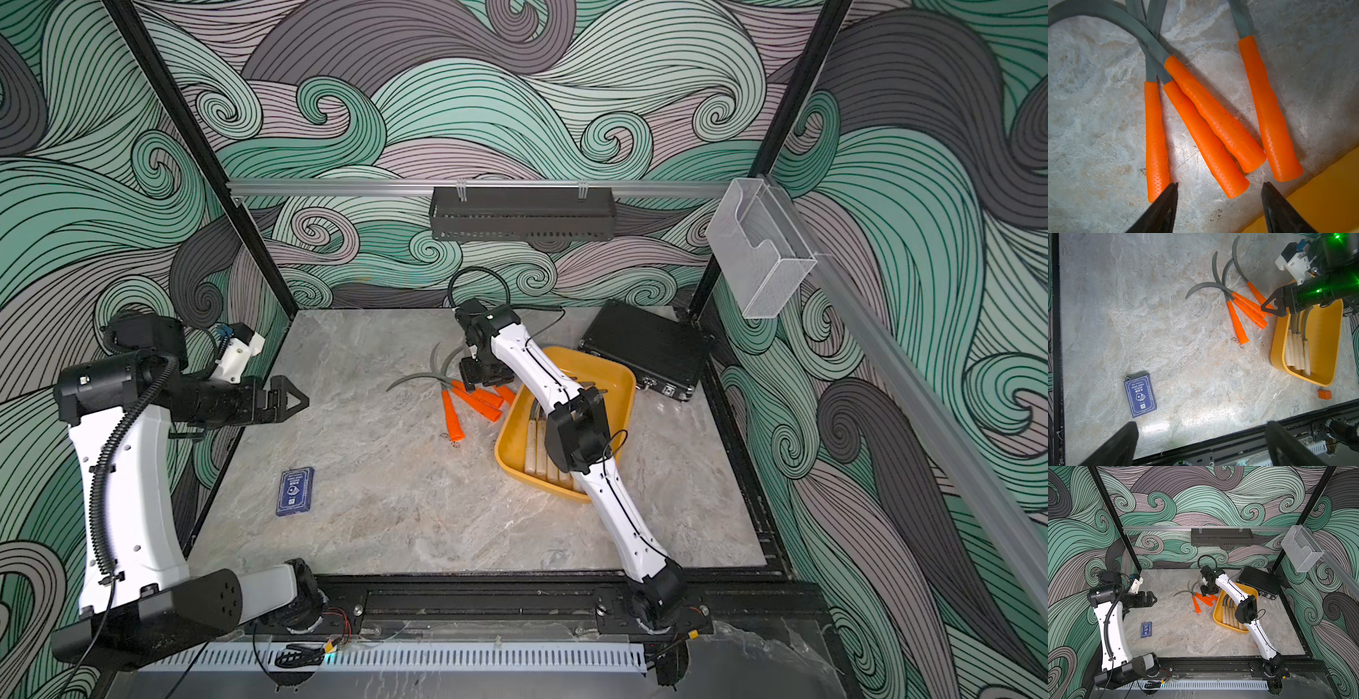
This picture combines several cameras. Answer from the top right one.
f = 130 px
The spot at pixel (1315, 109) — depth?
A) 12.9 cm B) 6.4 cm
A
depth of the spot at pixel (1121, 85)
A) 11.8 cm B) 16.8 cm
B
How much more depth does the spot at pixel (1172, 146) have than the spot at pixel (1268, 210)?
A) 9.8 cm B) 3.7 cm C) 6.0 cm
A
